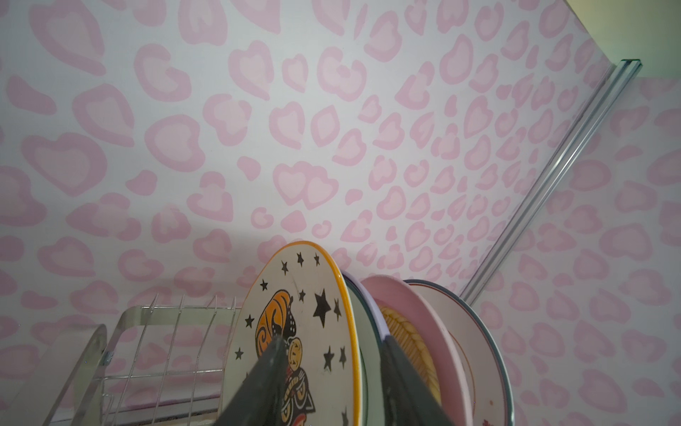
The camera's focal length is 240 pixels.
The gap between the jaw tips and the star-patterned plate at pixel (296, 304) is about 13.5cm.
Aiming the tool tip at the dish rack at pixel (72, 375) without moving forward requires 17.6cm left and 7.7cm down.
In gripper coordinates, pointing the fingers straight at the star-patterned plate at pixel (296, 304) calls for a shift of 3.0cm left and 8.3cm down.
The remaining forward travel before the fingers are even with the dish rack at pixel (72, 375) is 3.9cm.
